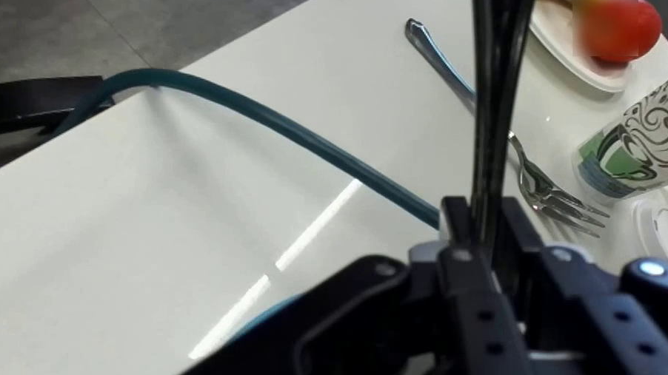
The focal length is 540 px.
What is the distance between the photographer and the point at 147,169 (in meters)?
0.255

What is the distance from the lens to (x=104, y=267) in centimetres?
22.7

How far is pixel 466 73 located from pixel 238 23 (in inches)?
46.66

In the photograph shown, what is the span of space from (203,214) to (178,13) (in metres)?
1.279

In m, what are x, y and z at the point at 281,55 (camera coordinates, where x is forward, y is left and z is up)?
(0.332, 0.032, 0.080)

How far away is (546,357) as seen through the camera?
9.4 centimetres

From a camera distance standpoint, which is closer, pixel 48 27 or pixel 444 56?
pixel 444 56

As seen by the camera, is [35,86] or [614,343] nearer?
[614,343]

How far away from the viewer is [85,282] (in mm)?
221

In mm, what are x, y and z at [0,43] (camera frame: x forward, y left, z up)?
(1140, 659, 288)

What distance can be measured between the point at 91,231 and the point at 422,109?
0.233m

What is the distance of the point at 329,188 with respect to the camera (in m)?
0.305

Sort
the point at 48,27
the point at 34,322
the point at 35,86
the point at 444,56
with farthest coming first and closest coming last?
the point at 48,27 → the point at 35,86 → the point at 444,56 → the point at 34,322

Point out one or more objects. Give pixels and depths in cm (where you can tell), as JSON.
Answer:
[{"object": "spoon", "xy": [498, 63], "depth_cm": 13.3}, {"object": "teal cord", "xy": [306, 140]}]

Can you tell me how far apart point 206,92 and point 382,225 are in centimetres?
12.3

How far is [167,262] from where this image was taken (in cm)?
24.1

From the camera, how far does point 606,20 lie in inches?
21.59

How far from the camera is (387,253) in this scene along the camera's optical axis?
0.306 metres
